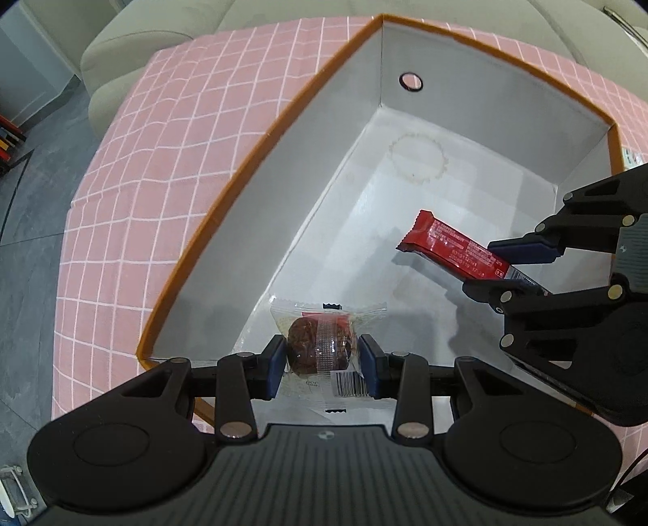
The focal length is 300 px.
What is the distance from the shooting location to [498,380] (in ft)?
0.254

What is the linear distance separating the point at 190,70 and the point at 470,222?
0.422 metres

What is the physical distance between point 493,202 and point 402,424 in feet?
0.780

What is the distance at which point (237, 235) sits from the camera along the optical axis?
6.28 inches

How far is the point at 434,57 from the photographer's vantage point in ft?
0.625

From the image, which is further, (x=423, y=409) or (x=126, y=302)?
(x=126, y=302)

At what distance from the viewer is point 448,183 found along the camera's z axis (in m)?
0.244

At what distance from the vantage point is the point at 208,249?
13.9cm

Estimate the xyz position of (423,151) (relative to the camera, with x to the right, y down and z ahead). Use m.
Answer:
(0.090, -0.111, 0.255)

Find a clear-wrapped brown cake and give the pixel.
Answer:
(318, 344)

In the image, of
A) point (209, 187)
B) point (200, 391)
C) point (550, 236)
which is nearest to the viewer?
point (200, 391)

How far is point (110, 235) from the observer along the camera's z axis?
27.0 centimetres

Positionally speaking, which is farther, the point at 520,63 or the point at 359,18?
the point at 359,18

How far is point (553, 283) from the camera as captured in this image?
0.627 feet

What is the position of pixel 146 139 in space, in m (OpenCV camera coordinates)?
(-0.224, -0.165, 0.302)

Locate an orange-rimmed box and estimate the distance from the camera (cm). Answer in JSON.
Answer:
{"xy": [259, 146], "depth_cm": 13.8}

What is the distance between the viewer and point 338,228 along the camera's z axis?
0.797 feet

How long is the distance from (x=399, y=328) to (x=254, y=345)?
111 mm

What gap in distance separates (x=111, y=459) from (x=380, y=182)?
0.840ft
